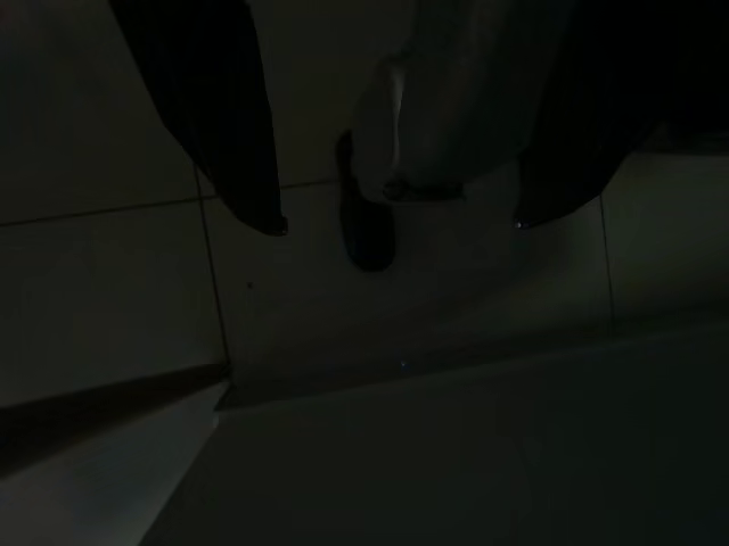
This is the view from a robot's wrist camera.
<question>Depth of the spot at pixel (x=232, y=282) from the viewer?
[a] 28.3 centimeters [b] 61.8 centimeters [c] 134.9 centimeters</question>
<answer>b</answer>
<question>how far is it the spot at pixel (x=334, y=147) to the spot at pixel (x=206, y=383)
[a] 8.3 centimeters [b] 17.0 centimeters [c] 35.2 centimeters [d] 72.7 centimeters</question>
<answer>c</answer>
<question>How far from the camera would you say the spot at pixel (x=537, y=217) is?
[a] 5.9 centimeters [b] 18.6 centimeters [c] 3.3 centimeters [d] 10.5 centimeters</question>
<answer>d</answer>
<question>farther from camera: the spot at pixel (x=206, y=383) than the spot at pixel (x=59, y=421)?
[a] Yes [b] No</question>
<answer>a</answer>
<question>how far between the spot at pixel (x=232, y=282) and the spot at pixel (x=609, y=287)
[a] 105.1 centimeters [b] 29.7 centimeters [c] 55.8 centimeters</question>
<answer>c</answer>
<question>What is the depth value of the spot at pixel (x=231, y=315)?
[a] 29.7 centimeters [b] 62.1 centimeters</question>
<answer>b</answer>
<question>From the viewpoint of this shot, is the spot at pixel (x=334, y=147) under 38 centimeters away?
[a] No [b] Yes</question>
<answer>a</answer>
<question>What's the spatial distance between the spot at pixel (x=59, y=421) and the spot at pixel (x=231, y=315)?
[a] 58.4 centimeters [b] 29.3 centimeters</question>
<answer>b</answer>
